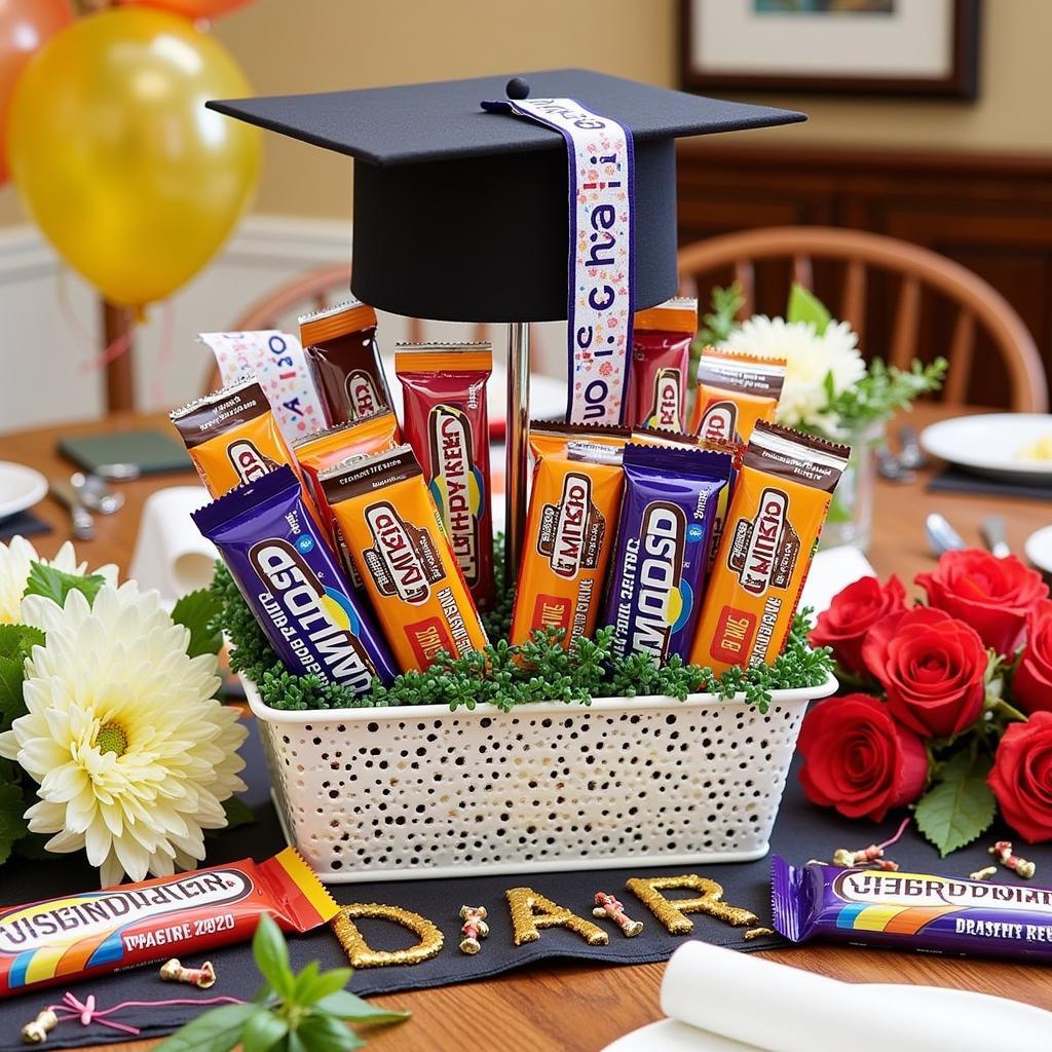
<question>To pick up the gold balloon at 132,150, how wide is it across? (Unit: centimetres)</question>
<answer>23.2 cm.</answer>
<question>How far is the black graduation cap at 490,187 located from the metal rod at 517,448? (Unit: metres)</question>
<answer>0.159 m.</answer>
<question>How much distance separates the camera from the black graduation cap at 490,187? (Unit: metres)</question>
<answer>1.249 m.</answer>
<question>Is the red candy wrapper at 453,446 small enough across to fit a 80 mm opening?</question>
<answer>Yes.</answer>
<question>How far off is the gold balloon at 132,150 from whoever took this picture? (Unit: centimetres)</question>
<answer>224.6 cm.</answer>
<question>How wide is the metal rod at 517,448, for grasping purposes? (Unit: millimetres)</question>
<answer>10 mm.</answer>
